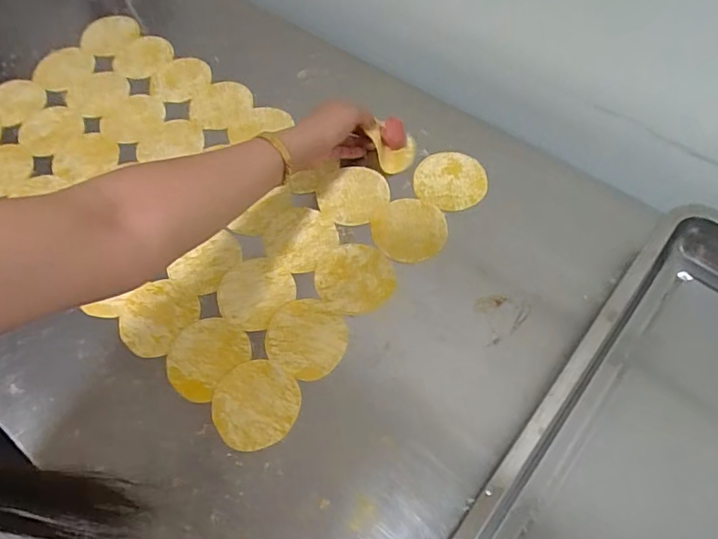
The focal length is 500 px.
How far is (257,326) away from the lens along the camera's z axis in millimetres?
517

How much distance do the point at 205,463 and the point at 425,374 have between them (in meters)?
0.223

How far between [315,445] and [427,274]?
208 millimetres

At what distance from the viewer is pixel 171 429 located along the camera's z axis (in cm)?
47.7

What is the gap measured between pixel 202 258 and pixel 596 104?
0.529 m

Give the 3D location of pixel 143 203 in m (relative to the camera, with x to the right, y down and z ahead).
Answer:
(-0.153, -0.047, 0.355)

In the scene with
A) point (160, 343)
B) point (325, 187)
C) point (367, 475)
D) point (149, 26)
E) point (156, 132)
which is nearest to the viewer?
point (367, 475)

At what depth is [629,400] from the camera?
2.507 ft

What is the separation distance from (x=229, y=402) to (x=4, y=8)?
0.867 metres

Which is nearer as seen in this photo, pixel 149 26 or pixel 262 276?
pixel 262 276

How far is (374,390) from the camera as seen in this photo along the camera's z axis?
48.0 centimetres

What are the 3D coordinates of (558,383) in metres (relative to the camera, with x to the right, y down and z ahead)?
(0.172, 0.099, 0.429)

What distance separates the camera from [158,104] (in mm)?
681

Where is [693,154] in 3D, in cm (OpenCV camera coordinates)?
(44.3, -15.2, 66.7)

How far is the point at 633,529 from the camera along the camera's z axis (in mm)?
759

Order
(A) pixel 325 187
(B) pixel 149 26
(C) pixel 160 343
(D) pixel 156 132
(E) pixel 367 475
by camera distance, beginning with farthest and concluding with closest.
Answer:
(B) pixel 149 26, (D) pixel 156 132, (A) pixel 325 187, (C) pixel 160 343, (E) pixel 367 475

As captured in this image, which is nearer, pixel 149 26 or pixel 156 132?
pixel 156 132

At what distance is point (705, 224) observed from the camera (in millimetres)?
507

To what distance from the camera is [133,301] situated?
54.0 cm

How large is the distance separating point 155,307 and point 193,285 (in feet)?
0.150

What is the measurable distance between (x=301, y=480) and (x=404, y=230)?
278mm

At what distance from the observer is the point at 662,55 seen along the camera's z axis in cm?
60.2
